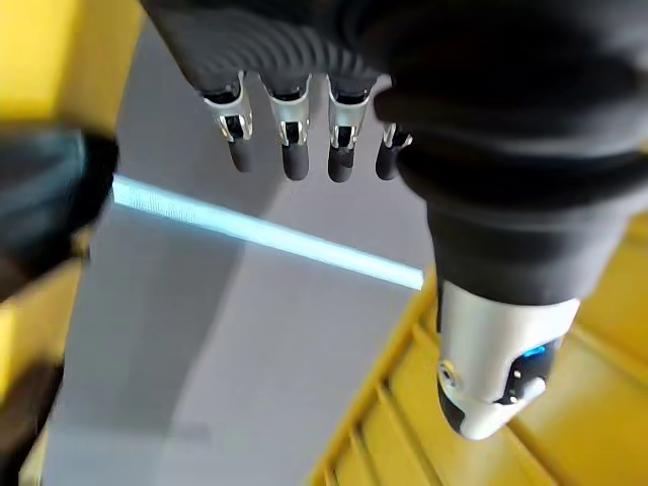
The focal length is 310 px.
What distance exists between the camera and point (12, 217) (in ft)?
0.755

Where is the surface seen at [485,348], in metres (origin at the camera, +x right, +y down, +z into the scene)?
(0.034, 0.022, 0.068)

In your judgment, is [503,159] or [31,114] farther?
[31,114]

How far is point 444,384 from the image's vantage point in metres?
0.082

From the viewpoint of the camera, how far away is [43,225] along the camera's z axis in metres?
0.265

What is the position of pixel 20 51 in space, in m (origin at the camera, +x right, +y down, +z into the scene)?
(-0.202, -0.128, 0.191)

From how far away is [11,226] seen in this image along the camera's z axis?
23.2cm

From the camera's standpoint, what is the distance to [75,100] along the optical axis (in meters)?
0.276

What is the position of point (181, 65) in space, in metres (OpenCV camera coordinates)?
(-0.044, -0.053, 0.088)

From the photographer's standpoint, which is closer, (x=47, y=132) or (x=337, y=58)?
(x=337, y=58)

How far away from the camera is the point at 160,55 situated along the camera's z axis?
1.896 feet

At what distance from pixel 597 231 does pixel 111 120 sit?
0.474m

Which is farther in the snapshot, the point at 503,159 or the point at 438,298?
the point at 438,298

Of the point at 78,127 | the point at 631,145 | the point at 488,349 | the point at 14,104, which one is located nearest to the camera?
the point at 631,145

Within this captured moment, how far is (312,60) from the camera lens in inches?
2.94

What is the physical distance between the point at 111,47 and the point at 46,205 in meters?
0.181

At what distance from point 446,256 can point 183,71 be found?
9.2 centimetres

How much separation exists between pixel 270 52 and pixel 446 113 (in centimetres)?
4.9

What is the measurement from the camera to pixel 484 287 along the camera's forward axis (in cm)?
6.1

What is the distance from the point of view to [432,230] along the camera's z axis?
6.7 cm

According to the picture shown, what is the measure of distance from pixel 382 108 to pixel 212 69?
0.054m

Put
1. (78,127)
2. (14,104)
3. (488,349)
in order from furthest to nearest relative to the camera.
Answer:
(78,127) → (14,104) → (488,349)

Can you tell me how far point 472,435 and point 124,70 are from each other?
48.6 centimetres
